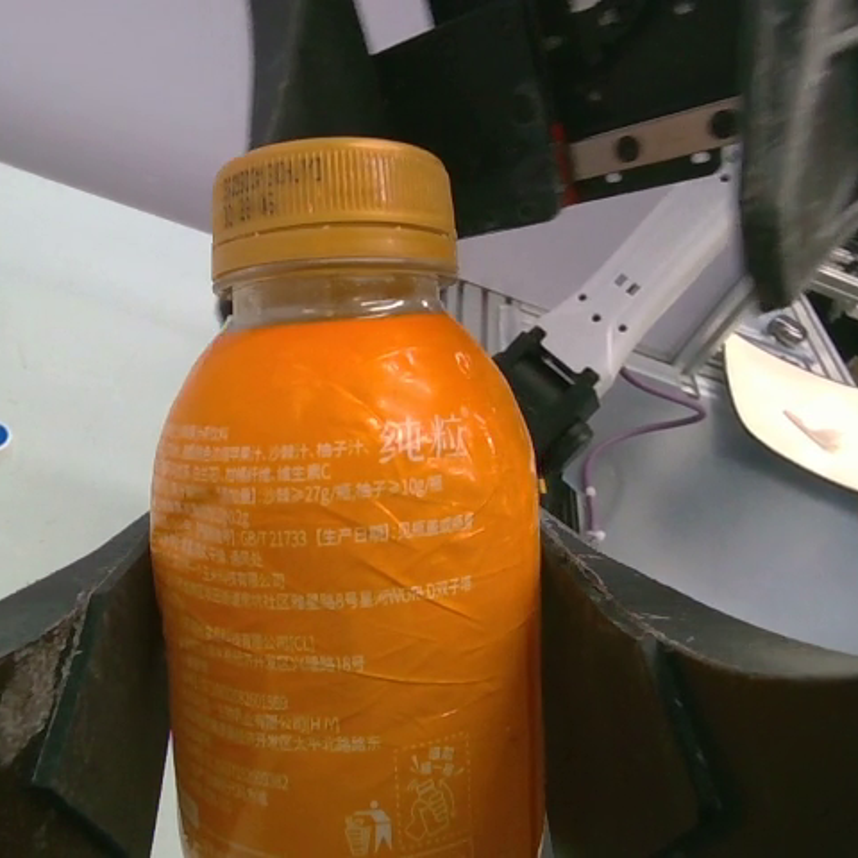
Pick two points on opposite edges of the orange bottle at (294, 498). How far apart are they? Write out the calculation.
Real span: about 6.1 cm
Edge pixels: (150, 501), (538, 495)
Span in pixels = sqrt((538 - 150)^2 + (501 - 495)^2) = 388 px
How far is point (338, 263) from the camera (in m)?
0.10
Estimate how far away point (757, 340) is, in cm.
94.4
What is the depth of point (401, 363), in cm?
10.1
